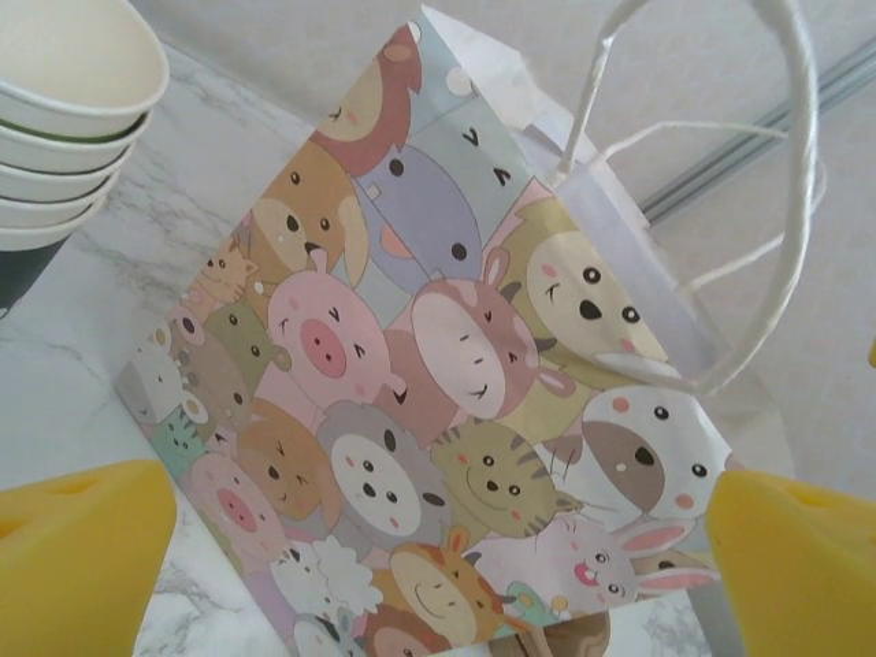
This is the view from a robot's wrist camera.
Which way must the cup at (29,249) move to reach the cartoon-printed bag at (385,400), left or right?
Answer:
Right.
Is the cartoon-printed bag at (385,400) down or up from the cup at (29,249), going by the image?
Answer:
Down.
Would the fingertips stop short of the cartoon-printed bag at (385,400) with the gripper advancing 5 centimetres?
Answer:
Yes.
